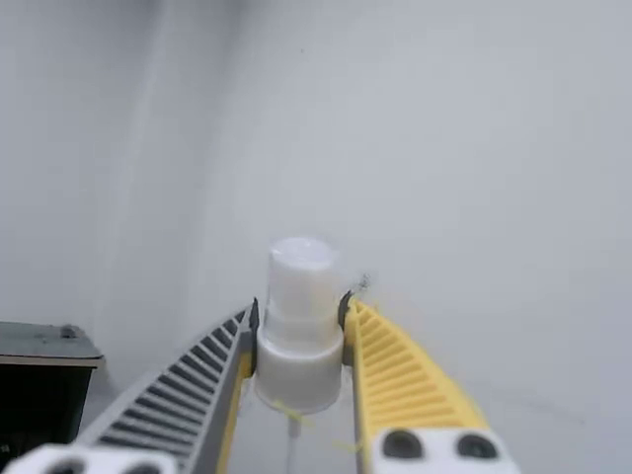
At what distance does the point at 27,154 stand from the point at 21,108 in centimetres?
9.1

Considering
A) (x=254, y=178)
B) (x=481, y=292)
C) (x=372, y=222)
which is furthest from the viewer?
(x=254, y=178)

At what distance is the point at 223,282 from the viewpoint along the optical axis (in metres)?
0.85

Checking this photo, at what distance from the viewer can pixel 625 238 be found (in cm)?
39.1

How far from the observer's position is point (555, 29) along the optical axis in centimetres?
47.0

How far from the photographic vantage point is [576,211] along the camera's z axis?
1.392 ft

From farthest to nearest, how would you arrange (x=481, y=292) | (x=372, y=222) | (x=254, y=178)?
(x=254, y=178) > (x=372, y=222) > (x=481, y=292)

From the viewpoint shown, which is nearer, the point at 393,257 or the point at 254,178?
the point at 393,257

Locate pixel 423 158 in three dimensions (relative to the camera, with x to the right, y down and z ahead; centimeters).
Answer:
(14.9, -9.1, 56.6)

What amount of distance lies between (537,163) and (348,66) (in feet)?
1.14

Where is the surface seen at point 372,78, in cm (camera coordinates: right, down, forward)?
(9.9, -22.2, 65.6)

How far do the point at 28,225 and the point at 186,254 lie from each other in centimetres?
31.8

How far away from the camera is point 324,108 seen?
2.377 feet

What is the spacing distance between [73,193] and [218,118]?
0.35 metres

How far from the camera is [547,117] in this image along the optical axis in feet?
1.51

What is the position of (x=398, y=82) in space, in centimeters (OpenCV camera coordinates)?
(12.9, -20.4, 61.8)

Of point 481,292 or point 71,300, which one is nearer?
point 481,292

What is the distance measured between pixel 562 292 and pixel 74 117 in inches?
36.86

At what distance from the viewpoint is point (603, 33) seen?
433mm

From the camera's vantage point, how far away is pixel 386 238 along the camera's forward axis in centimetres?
58.6

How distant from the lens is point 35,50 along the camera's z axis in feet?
2.91

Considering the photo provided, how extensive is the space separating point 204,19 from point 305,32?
0.33m
